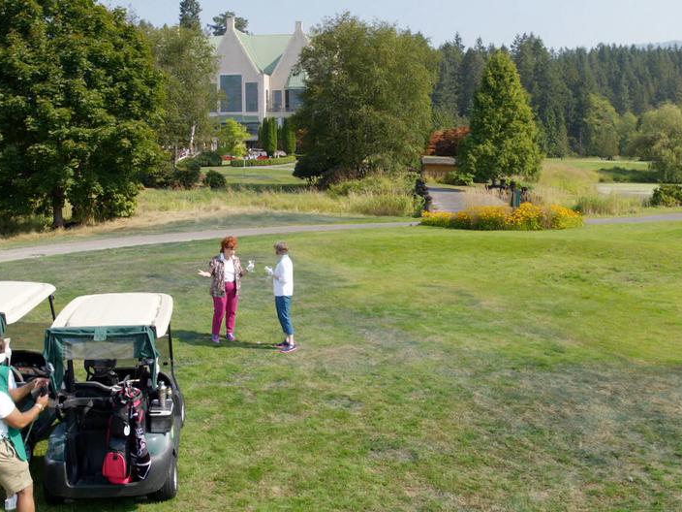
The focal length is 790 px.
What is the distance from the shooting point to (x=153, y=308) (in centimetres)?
831

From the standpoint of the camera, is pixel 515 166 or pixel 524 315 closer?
pixel 524 315

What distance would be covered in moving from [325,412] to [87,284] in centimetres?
1056

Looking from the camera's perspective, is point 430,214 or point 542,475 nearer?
point 542,475

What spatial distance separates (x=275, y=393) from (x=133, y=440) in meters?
3.95

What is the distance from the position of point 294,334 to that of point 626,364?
5.81m

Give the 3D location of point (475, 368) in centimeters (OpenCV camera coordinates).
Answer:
(213, 179, 1257)

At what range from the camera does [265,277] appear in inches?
806

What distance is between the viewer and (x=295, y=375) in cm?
1188

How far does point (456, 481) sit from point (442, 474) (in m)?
0.21

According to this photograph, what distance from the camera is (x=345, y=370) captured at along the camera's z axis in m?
12.2

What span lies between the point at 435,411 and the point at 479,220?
2315cm

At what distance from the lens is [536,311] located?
17.8 m

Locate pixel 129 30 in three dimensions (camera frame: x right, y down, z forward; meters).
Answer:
(-10.46, -11.13, 39.21)

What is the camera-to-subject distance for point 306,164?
61.9m

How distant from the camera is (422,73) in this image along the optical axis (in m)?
57.7

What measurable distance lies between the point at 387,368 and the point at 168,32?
57615 millimetres

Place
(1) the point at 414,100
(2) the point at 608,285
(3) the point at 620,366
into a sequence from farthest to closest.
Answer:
(1) the point at 414,100, (2) the point at 608,285, (3) the point at 620,366

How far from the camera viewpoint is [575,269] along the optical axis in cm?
2296

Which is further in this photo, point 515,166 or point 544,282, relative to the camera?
point 515,166

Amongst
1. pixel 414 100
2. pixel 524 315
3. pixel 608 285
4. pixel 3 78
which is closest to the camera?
pixel 524 315

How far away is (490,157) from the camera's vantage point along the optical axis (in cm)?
6570

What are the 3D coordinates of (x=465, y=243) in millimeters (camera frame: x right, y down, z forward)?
(4211, -409, 26833)
